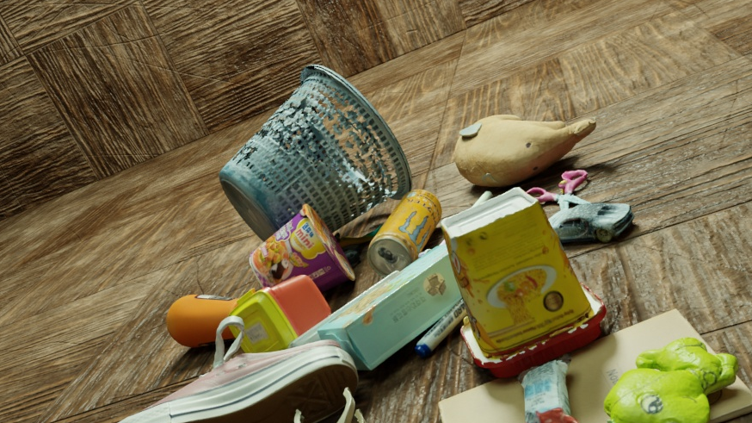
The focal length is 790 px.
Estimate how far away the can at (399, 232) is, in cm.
98.5
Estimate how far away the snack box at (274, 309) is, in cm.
86.0
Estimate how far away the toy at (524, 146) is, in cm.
106.3
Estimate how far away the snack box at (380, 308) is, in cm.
78.7
